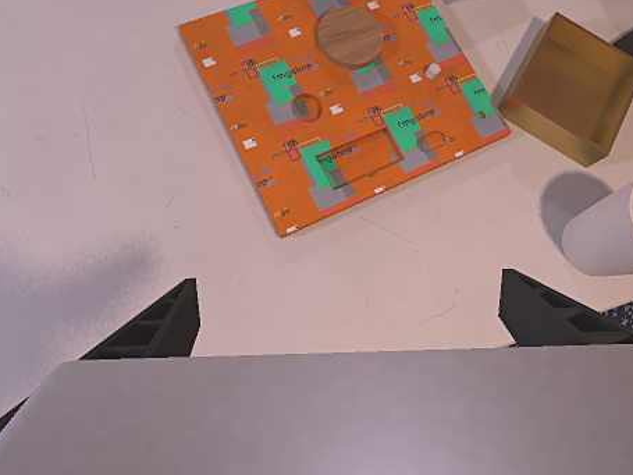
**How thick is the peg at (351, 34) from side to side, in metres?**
0.052

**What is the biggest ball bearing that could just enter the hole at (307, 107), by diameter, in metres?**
0.024

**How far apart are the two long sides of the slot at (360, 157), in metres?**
0.029

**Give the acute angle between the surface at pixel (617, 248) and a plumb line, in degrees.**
5

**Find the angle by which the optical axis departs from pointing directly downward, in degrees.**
17

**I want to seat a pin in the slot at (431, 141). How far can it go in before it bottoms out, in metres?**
0.003

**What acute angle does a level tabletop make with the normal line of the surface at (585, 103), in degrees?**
90

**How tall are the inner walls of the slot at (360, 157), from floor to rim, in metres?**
0.008

